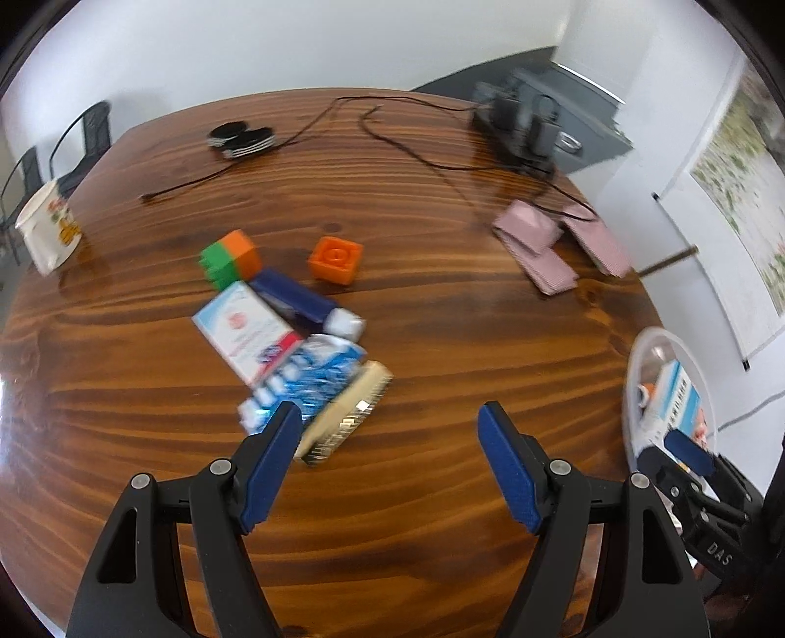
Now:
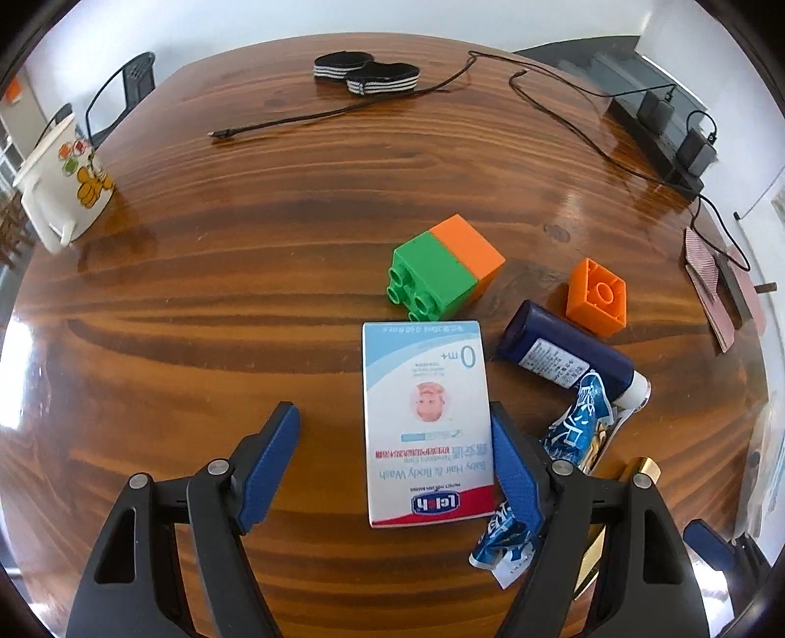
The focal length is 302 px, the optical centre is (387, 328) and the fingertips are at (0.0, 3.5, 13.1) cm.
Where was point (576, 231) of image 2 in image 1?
[349, 223]
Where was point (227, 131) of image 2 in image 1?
[150, 195]
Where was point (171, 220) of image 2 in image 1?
[116, 252]
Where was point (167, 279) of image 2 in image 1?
[113, 284]
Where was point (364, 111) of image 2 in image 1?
[233, 170]
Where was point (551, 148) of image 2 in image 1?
[361, 169]
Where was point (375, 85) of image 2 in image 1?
[240, 150]
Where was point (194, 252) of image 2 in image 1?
[127, 269]
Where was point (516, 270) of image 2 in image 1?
[287, 255]
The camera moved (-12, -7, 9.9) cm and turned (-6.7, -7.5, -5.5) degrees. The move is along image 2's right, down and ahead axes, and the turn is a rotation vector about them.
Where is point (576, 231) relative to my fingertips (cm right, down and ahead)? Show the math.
Same point in image 1: (349, 223)
Lens distortion: too large to triangulate
Depth by eye ≈ 17.3 cm
Right of the camera ≈ 13.2 cm
Down from the camera ≈ -6.7 cm
Offset = (right, down, depth) − fingertips = (13.2, -6.7, 17.3) − (0.0, 3.5, 13.1) = (13.2, -10.2, 4.2) cm
Would closing now pinch that exact spot? no
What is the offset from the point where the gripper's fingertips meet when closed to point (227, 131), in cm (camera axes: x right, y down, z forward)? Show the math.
Same point in image 1: (150, 195)
Lens distortion: too large to triangulate
Depth by eye ≈ 18.8 cm
Right of the camera ≈ -13.4 cm
Down from the camera ≈ -16.6 cm
Offset = (right, down, depth) − fingertips = (-13.4, -16.6, 18.8) − (0.0, 3.5, 13.1) = (-13.4, -20.1, 5.7) cm
Would closing now pinch that exact spot? no
